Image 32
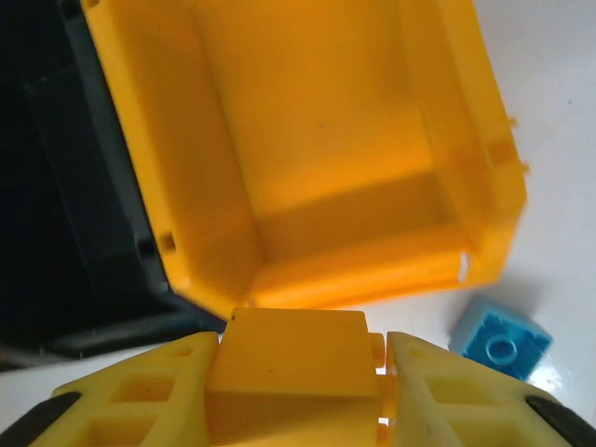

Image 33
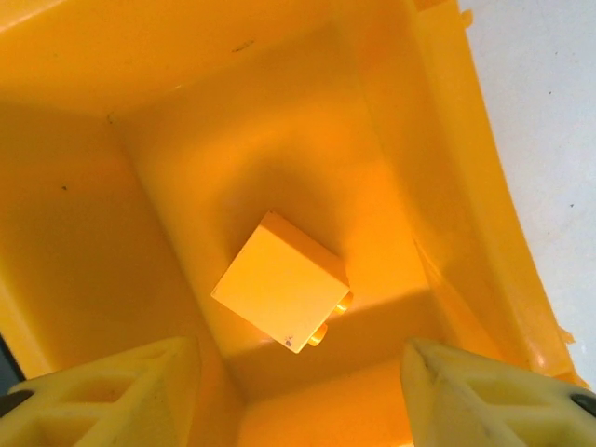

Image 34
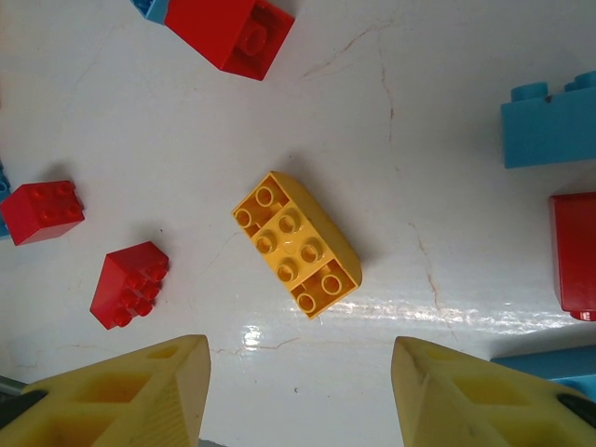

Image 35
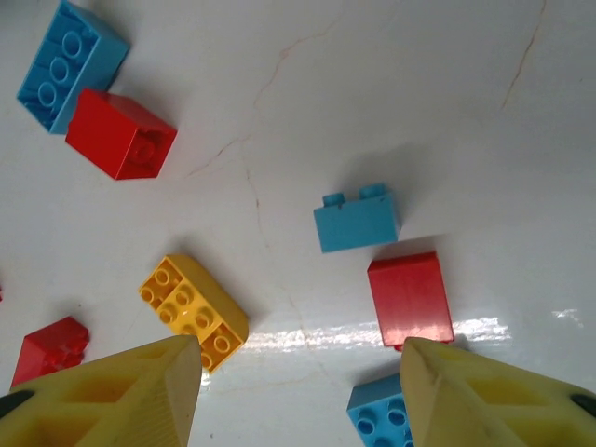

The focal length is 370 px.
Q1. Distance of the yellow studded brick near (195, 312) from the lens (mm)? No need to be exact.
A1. 196 millimetres.

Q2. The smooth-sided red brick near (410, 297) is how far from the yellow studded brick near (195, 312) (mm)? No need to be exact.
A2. 111 millimetres.

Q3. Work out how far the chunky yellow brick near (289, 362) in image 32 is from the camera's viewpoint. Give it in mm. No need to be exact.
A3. 73 millimetres.

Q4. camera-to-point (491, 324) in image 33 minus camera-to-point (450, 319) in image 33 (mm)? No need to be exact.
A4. -48 millimetres.

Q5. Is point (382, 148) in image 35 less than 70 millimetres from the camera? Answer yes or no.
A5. No.

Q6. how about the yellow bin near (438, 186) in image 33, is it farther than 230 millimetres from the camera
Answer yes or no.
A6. No.

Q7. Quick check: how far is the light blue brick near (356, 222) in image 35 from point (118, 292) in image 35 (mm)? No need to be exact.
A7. 172 millimetres.

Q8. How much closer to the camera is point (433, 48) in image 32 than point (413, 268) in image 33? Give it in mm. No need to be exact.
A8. 27 millimetres.

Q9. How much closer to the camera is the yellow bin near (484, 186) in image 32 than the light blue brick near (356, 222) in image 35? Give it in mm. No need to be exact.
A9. 32 millimetres.

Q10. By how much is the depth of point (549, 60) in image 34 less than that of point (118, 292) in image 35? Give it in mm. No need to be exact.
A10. 113 millimetres.

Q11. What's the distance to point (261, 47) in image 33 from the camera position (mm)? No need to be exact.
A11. 138 millimetres.

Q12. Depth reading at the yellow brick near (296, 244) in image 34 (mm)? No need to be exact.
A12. 163 millimetres.

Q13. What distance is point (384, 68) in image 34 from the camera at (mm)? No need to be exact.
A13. 150 millimetres.

